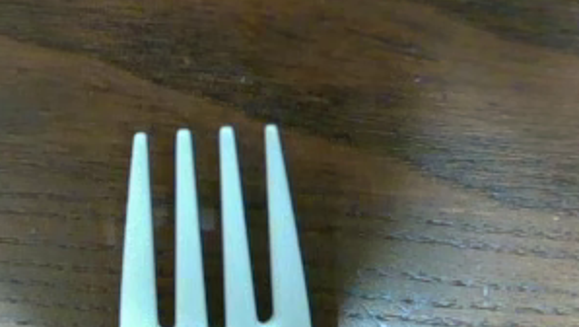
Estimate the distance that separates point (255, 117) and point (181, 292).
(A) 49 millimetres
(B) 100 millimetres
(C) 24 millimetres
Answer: (C)
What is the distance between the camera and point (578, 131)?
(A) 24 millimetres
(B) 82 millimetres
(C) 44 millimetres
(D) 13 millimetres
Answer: (B)
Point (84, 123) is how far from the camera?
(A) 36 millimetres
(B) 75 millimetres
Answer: (B)
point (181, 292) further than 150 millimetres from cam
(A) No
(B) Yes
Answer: (A)
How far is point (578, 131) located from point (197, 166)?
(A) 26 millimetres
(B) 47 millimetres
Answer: (B)
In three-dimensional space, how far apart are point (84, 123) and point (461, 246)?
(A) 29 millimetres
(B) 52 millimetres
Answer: (B)
